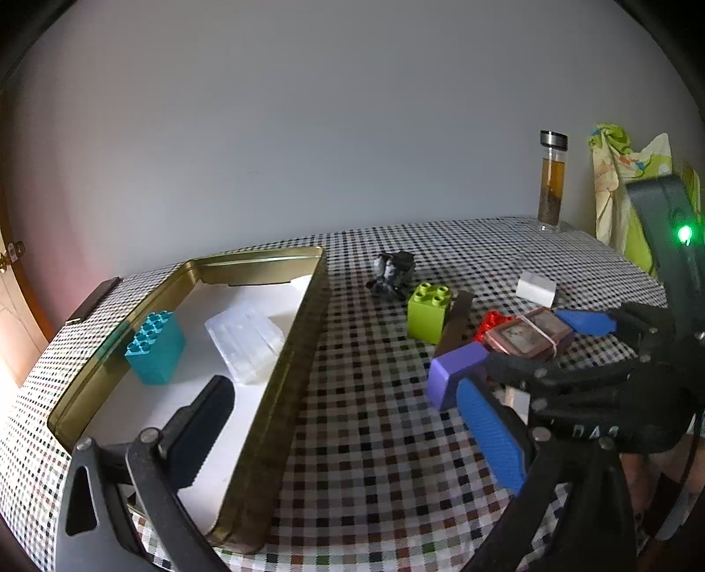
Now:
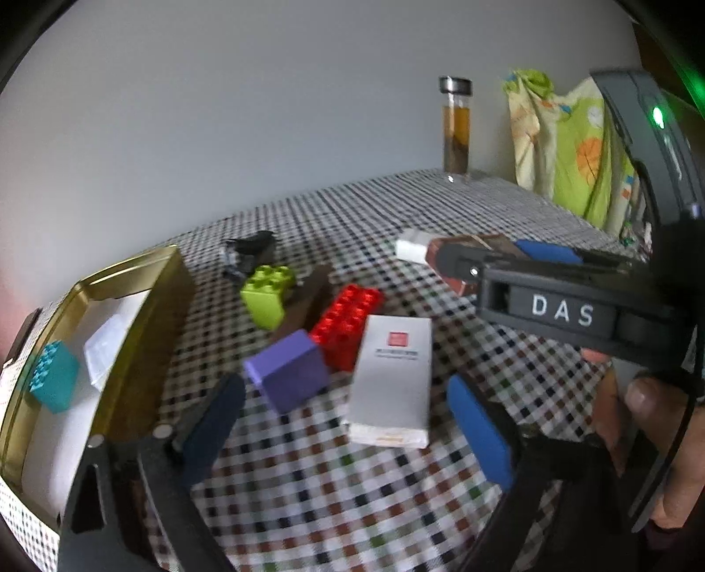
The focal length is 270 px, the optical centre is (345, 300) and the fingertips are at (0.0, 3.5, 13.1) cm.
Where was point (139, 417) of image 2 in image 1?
[290, 404]
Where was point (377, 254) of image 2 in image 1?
[499, 289]
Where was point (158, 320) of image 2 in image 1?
[313, 314]
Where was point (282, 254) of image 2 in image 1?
[415, 276]
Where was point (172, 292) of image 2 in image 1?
[321, 290]
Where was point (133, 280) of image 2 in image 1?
[257, 271]
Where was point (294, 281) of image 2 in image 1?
[450, 300]
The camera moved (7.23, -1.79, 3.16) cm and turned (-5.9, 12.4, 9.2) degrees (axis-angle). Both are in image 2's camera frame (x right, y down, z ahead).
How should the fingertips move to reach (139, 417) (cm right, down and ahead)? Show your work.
In image 1: (290, 404)
Lens distortion: too large to triangulate
Estimated depth ≈ 12.0 cm
Right of the camera ≈ -12.8 cm
Down from the camera ≈ 7.3 cm
From the fingertips = (right, down, depth) - fingertips = (-12.8, 7.3, 12.0) - (0.0, 3.5, 13.1) = (-12.8, 3.8, -1.1) cm
Between the fingers? no
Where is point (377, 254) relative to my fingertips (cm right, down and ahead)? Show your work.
In image 1: (499, 289)
Lens distortion: too large to triangulate
Estimated depth ≈ 26.0 cm
Right of the camera ≈ 3.1 cm
Down from the camera ≈ -4.6 cm
From the fingertips = (right, down, depth) - fingertips = (3.1, -4.6, 26.0) - (0.0, 3.5, 13.1) = (3.1, -8.1, 12.9) cm
Between the fingers? no
